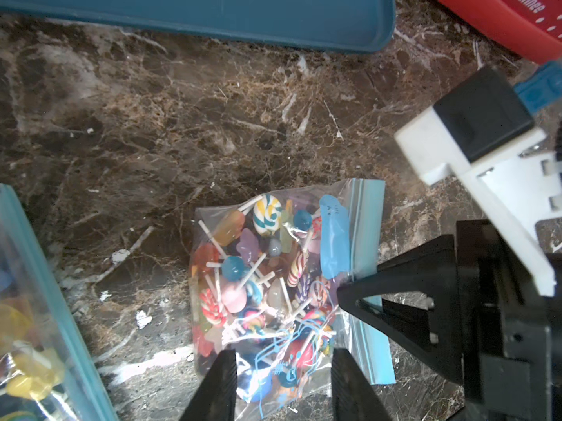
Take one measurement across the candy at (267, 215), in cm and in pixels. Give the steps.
True size ≈ 2.5 cm
Edges: (267, 194), (267, 235)
Size in the image = 235 − 194 = 41 px
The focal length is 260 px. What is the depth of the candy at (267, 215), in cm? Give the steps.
Depth = focal length × true size / size in the image = 260 × 2.5 / 41 = 15.9 cm
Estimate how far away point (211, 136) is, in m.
0.18
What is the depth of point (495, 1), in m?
0.25
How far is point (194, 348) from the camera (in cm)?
16.2
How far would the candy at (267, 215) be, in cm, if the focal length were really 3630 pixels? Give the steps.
Depth = focal length × true size / size in the image = 3630 × 2.5 / 41 = 221.3 cm
